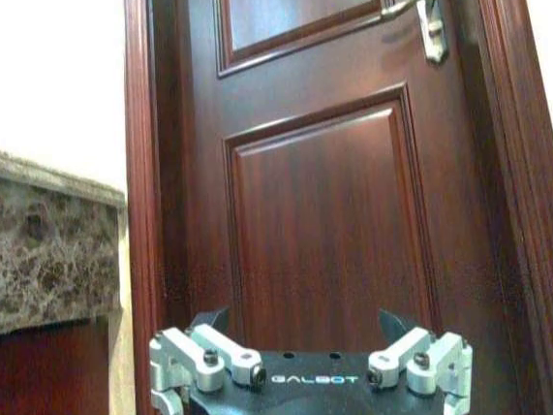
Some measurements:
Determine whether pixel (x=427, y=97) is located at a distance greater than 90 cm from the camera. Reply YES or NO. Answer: NO
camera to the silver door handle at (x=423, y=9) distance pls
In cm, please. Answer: approximately 68.4 cm
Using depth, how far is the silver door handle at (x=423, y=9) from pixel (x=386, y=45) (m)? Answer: approximately 0.093 m
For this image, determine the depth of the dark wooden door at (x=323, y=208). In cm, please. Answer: approximately 71.7 cm
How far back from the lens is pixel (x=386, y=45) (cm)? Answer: approximately 71.0 cm
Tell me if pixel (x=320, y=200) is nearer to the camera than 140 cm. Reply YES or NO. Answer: YES
